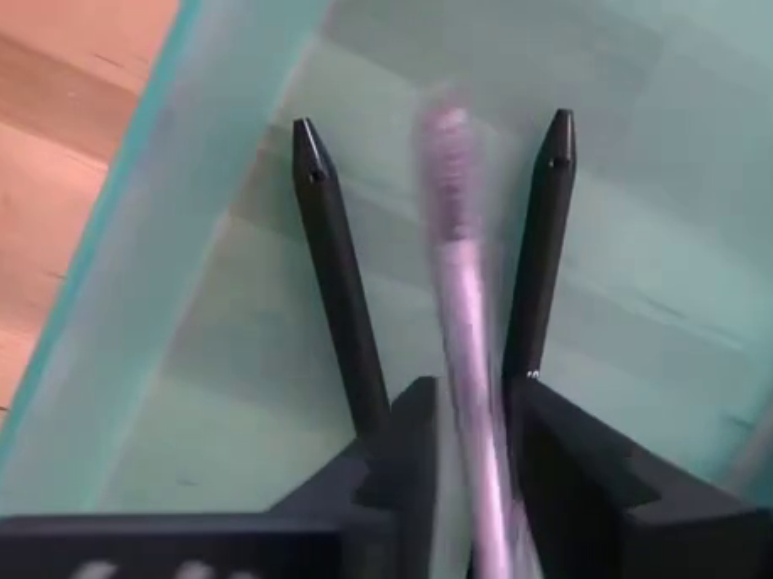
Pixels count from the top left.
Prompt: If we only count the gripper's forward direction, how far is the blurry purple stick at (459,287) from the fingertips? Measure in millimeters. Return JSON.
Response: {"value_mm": 36}

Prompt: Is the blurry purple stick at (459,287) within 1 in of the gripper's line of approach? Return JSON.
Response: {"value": true}

